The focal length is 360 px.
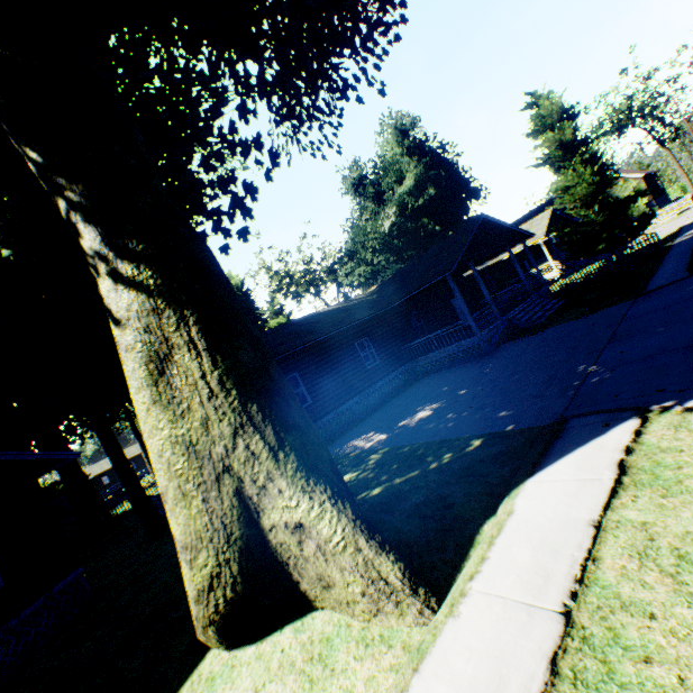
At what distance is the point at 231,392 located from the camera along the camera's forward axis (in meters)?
5.86

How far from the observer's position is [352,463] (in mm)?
11709

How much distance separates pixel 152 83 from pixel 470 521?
18471 millimetres

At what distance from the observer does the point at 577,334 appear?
13050 millimetres

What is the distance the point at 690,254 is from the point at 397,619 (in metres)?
20.2

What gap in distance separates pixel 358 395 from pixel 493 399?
8.28 metres

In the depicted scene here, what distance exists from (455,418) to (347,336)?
919cm

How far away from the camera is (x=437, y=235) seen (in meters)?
47.4

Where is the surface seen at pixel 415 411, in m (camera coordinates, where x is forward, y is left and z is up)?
(14.04, -2.68, -2.54)

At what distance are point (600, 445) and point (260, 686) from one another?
19.5 ft

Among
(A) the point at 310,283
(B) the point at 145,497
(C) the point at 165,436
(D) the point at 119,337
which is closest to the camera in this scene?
(C) the point at 165,436

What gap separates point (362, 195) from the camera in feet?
169

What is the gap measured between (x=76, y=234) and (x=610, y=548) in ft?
31.0

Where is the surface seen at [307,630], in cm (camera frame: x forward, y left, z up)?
(519, 56, -407)

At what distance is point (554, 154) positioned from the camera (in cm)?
2450

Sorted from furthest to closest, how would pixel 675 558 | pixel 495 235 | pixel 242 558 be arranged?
pixel 495 235 > pixel 242 558 > pixel 675 558

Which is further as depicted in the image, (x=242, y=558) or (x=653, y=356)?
(x=653, y=356)

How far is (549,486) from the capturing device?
5.37 meters

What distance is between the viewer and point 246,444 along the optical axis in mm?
5696

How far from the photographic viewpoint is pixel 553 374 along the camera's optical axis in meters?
10.3

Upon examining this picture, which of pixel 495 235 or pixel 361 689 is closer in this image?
pixel 361 689

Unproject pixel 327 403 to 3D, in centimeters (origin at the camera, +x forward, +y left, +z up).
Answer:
(1703, 90, -271)

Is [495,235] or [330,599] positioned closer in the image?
[330,599]
